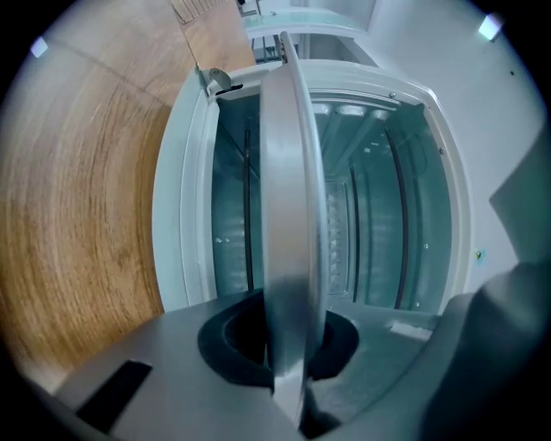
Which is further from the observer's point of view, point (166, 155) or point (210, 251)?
point (210, 251)

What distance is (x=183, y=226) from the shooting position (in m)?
0.067

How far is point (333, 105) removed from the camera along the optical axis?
0.327ft

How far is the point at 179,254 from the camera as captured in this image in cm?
6.4

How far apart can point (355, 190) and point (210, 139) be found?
0.907 ft

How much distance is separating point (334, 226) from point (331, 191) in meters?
0.086

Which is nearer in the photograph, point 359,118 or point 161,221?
point 161,221

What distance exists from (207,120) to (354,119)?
15.3cm

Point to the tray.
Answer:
(289,172)

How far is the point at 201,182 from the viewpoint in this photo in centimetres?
8.3

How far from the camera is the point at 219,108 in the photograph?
0.320 ft

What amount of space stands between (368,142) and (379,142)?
0.016m

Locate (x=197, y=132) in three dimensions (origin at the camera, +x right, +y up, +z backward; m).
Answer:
(-0.055, 0.064, -0.075)

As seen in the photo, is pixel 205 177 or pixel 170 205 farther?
pixel 205 177

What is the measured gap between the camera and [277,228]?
2.45 inches

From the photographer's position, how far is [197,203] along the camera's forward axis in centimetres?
7.9

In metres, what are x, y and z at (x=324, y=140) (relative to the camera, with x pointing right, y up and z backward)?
(0.070, 0.115, -0.161)

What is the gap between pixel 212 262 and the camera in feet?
0.295
